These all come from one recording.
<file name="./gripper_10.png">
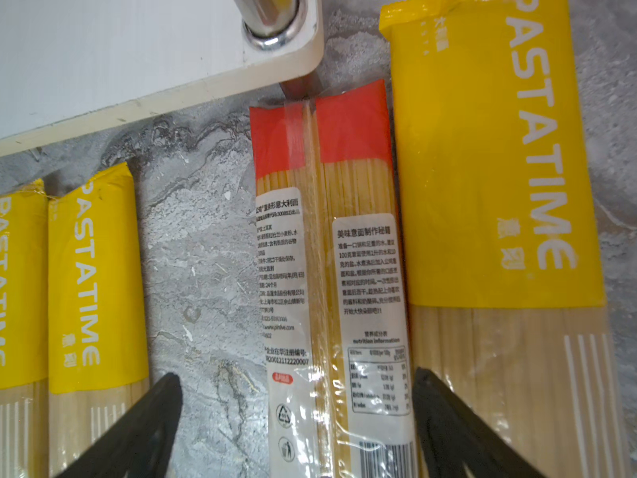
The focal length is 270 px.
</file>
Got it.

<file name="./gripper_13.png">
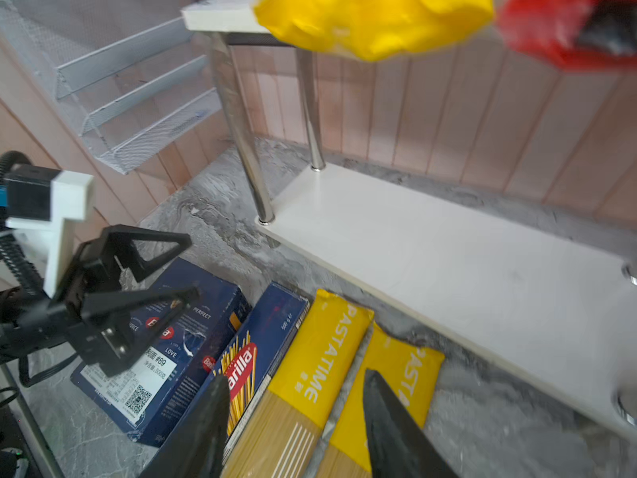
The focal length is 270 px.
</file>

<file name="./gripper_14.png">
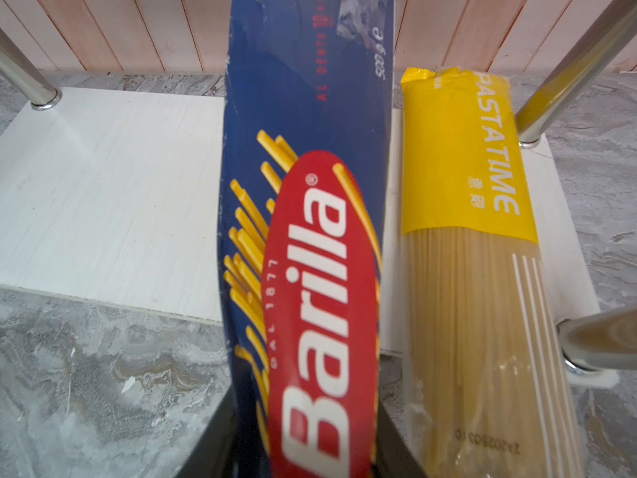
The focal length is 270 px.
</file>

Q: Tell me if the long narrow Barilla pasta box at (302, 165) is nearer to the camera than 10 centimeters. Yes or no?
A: yes
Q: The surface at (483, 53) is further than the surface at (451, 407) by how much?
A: Around 25.4 centimeters deeper.
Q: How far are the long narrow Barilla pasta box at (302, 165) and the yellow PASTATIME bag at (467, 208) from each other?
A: That's roughly 13.9 centimeters.
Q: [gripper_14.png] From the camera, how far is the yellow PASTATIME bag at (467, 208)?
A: It's roughly 17.7 centimeters from the lens.
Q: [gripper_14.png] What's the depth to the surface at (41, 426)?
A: Roughly 19.4 centimeters from the viewpoint.
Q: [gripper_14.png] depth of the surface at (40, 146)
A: Approximately 22.6 centimeters.
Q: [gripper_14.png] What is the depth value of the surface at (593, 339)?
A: The surface at (593, 339) sits about 15.6 centimeters away.
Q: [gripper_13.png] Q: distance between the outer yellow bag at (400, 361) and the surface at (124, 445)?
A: Around 36.4 centimeters.
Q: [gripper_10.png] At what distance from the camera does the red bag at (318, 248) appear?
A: Its depth is about 14.6 centimeters.
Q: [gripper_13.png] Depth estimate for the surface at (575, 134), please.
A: 46.8 centimeters.
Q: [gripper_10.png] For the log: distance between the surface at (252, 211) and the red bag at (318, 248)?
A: Just about 6.5 centimeters.
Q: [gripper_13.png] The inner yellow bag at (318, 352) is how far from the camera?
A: I'd say 35.2 centimeters.
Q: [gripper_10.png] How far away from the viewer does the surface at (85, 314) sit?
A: It's about 17.4 centimeters away.
